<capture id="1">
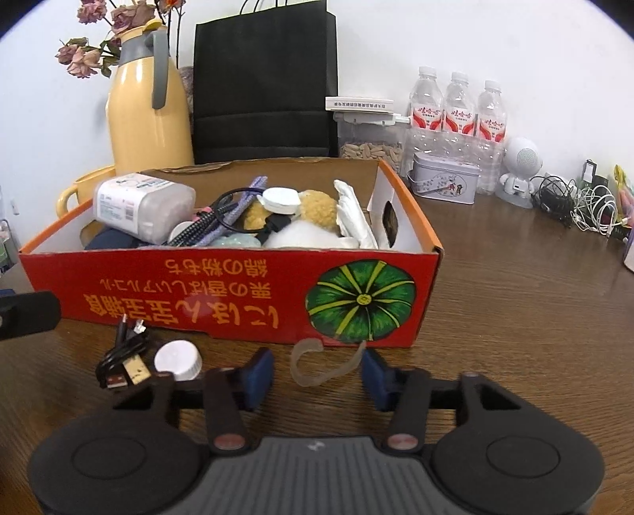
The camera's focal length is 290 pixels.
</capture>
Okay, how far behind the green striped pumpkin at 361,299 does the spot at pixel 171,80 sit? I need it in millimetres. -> 168
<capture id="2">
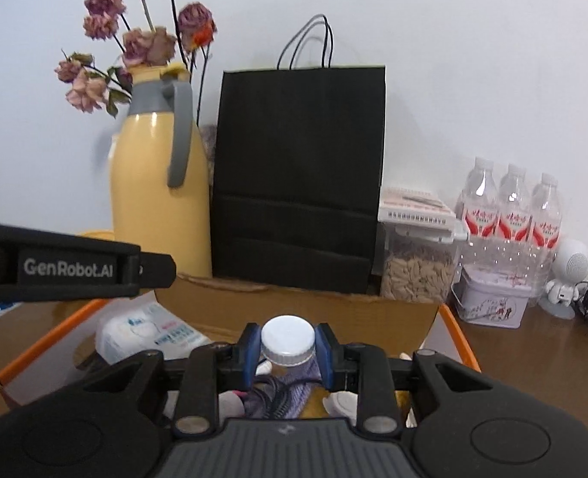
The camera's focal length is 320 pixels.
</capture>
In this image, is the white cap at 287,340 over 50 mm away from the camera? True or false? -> true
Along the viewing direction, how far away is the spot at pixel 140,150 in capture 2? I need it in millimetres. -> 346
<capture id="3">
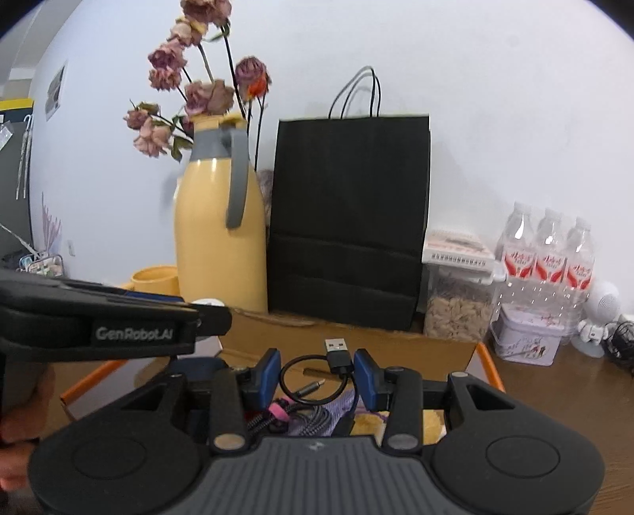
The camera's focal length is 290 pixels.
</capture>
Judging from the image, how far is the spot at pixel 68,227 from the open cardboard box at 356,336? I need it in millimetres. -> 1615
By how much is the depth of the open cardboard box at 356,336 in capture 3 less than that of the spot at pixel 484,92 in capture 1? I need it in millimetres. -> 89
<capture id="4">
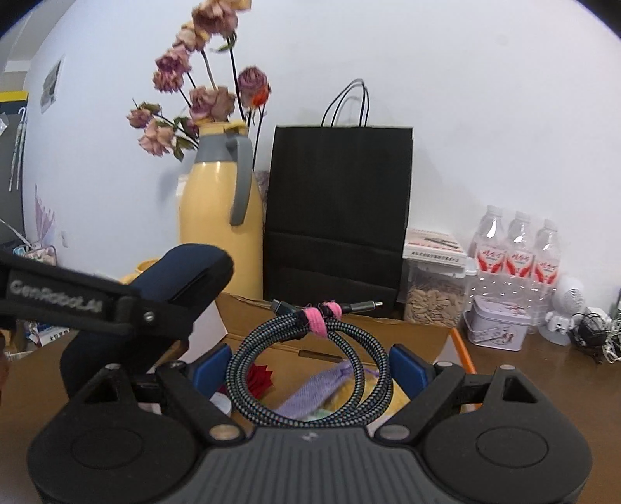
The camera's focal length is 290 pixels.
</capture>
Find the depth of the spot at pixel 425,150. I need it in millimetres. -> 485
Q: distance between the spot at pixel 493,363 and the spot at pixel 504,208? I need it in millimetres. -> 286
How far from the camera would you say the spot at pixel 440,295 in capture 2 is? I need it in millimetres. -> 402
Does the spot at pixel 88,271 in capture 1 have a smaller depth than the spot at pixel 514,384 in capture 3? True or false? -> true
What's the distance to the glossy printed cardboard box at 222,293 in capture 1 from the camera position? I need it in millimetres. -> 158
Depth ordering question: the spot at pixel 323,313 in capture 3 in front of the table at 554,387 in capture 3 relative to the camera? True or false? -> false
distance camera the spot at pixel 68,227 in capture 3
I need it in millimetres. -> 1114
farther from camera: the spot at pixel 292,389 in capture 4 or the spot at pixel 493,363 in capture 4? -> spot at pixel 493,363 in capture 4
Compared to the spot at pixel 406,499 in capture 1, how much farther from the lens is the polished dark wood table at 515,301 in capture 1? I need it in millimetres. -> 179
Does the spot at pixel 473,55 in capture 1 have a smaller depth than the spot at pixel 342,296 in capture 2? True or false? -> false
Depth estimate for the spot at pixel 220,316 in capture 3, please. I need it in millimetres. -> 151
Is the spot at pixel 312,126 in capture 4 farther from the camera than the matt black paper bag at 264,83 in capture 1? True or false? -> true
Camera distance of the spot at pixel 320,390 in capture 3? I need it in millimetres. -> 311
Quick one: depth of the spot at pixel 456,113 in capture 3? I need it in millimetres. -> 408
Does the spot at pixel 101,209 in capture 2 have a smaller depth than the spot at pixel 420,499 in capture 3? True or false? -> false
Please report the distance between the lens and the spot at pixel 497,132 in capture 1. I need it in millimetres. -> 402
